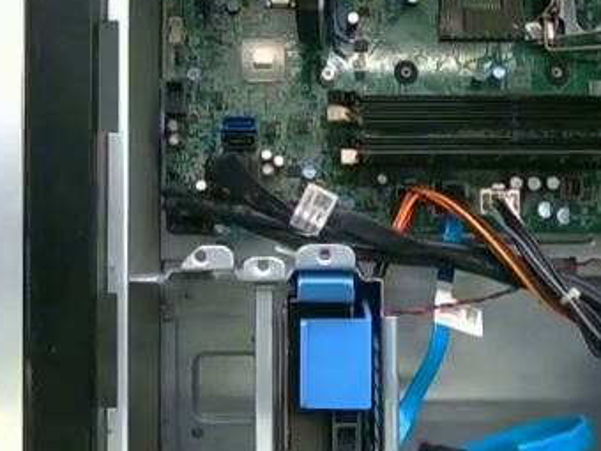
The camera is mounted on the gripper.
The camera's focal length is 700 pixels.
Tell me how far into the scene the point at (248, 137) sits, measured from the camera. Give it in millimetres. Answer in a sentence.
From the viewpoint of this photo, the point at (248, 137) is 341 mm away.

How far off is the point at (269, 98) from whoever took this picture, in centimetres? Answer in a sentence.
The z-distance from the camera to the point at (269, 98) is 35.0 cm.

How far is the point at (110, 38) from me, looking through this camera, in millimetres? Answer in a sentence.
The point at (110, 38) lies at roughly 198 mm from the camera.

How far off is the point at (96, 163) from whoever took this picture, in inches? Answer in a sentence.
The point at (96, 163) is at a depth of 7.6 in.

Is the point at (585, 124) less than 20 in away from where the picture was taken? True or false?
True.

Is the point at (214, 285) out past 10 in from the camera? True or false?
True.

